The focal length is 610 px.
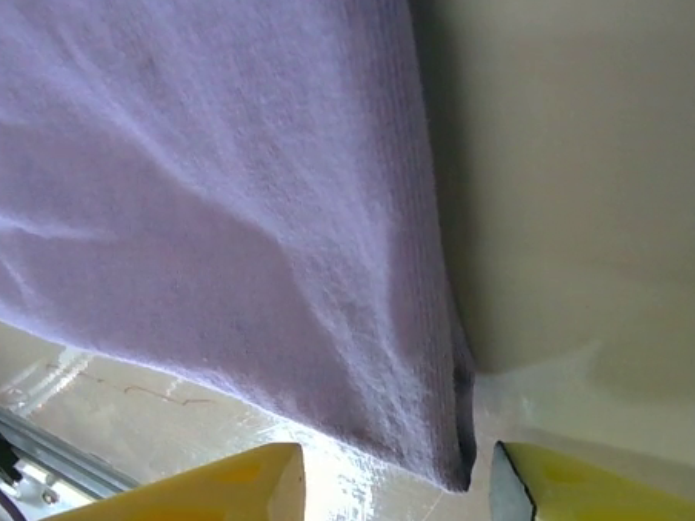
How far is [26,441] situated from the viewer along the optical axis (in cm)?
34.5

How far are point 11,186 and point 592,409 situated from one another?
4.27 inches

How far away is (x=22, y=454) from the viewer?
0.379 m

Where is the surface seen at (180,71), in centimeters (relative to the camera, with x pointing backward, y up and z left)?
(-7.6, 2.3, 2.0)

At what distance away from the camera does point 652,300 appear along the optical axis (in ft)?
0.213

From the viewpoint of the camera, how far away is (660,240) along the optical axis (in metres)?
0.060

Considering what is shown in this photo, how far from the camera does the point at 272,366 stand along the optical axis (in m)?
0.101

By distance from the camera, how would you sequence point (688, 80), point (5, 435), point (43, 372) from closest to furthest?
point (688, 80)
point (43, 372)
point (5, 435)

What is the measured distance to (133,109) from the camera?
0.084 m

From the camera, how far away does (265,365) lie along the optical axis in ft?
0.336

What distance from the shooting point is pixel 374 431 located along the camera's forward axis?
0.096 meters

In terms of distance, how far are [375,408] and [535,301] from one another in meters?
0.032

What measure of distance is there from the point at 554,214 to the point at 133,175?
65 millimetres

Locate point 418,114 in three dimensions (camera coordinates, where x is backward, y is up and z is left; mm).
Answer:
(-64, 16, -8)

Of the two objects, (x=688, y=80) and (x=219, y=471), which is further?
(x=219, y=471)

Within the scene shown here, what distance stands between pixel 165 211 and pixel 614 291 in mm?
68

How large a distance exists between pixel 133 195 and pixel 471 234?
0.057m

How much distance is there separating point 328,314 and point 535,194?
3.6 centimetres

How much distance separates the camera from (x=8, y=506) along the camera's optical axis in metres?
0.481

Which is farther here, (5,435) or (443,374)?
(5,435)

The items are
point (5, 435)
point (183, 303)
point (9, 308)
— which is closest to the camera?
point (183, 303)

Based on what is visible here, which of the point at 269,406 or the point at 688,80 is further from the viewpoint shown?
the point at 269,406

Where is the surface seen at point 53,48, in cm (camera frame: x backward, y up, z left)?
(-8.6, 3.0, 4.1)
